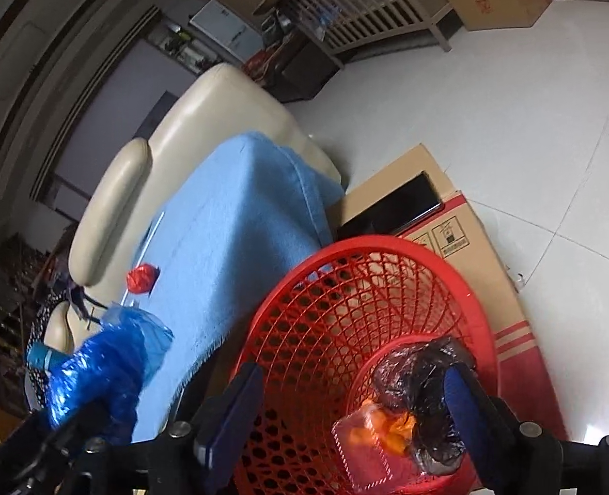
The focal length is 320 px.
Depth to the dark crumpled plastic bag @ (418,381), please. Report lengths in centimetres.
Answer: About 22.6 cm.
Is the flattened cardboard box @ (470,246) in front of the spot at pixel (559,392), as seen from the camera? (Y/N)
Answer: Y.
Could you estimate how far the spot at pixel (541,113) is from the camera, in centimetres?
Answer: About 78.5 cm.
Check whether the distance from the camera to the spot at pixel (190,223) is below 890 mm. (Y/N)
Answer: Y.
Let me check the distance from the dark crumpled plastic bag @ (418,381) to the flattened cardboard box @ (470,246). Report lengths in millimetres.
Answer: About 169 mm.
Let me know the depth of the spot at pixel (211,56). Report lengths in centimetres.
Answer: About 415.7 cm.
